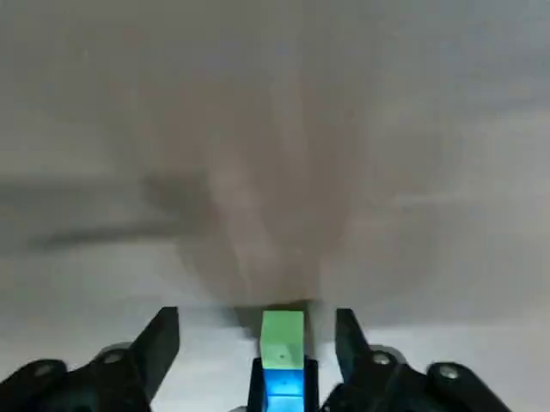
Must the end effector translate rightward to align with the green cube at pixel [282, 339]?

Yes.

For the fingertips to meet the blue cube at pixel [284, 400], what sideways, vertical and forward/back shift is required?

Right by 0.5 inches; down by 1.5 inches; back by 0.2 inches.

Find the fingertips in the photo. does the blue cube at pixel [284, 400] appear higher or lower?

Lower.

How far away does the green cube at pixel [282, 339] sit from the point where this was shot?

5.7 inches.

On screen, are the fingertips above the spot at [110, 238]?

No.

